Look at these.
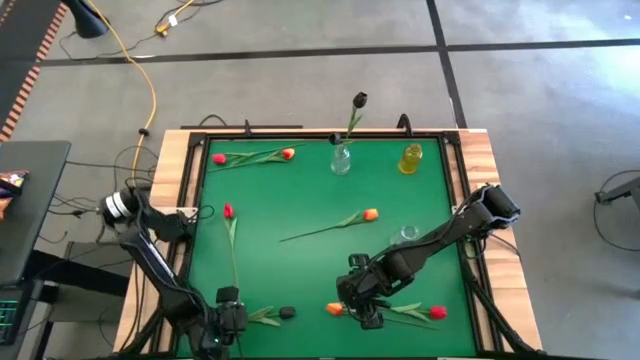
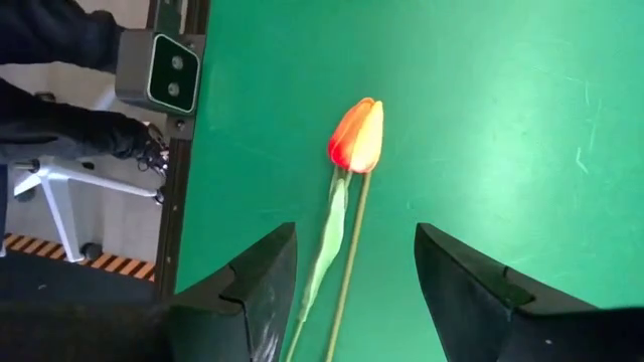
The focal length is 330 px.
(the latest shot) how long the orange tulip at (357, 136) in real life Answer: 4.6 cm
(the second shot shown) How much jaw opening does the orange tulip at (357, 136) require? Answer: 3.0 cm
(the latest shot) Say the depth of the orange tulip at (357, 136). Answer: 19.6 cm
